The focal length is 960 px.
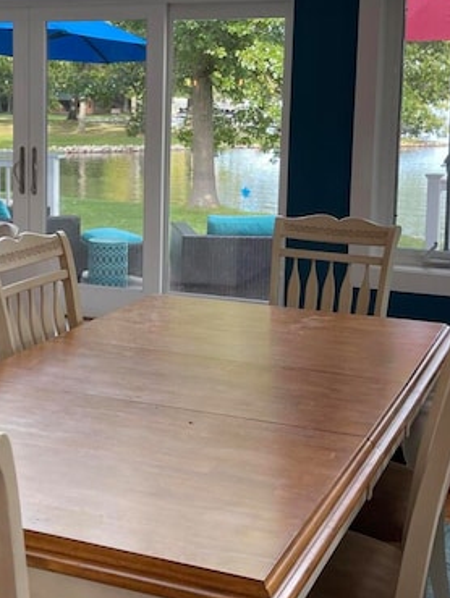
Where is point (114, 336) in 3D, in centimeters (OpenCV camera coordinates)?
(-31, 10, 266)

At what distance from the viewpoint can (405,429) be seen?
7.16ft

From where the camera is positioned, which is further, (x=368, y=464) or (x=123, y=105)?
(x=123, y=105)

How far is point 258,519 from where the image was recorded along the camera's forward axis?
1.54m

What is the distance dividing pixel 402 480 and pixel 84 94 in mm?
3945

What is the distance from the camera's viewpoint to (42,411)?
6.52 ft

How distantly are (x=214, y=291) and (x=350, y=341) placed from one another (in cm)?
303

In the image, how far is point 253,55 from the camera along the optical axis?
5.47 metres

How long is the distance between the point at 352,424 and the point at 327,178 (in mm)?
2559

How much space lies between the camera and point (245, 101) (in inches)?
217

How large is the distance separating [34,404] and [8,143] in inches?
172

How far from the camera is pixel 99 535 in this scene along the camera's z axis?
144cm

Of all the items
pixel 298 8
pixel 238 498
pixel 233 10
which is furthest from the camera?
pixel 233 10

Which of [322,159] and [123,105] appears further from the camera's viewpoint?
[123,105]

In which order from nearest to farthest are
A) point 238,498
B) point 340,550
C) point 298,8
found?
1. point 238,498
2. point 340,550
3. point 298,8

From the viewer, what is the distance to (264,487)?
1.66 m

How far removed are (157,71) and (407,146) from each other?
179cm

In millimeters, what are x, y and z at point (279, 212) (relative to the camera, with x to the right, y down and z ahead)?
(301, -492, 5441)

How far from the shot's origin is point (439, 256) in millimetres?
4511

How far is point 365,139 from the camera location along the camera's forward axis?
432cm

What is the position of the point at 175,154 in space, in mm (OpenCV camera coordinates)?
(-296, -872, 5715)

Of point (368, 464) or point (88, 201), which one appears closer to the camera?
point (368, 464)

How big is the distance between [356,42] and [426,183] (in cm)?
73
